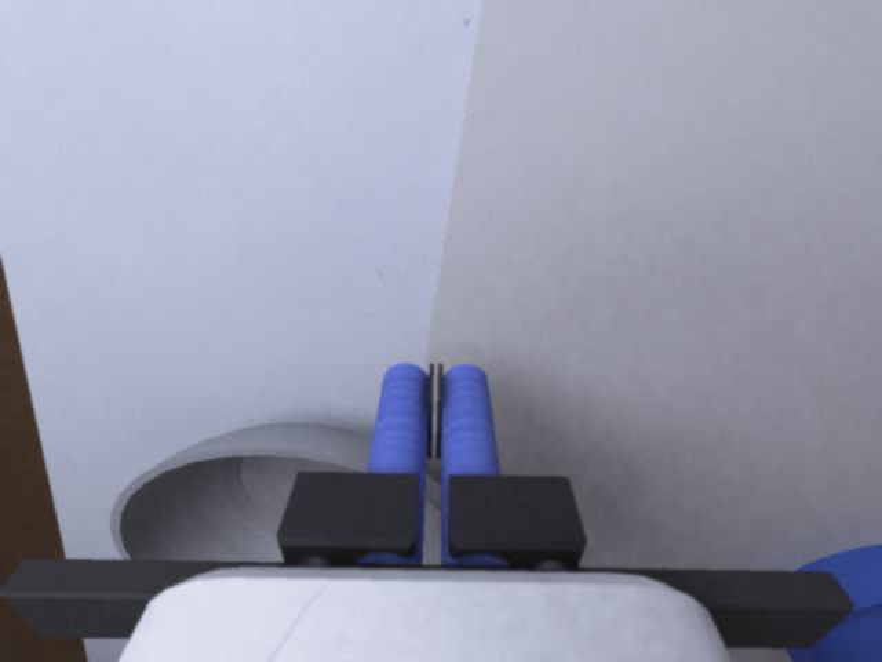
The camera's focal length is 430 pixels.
* **the roll of tape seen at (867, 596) left/right of gripper:** right
* **pixel (852, 615) left/right of gripper:** right
* **pixel (540, 360) horizontal offset from tool tip:** right 3.7cm
* **end effector to the roll of tape axial:** 1.4cm
* **claw tip to pixel (436, 319) distance:** 3.3cm
* **fingertips to pixel (852, 615) along approach axis:** 1.1cm
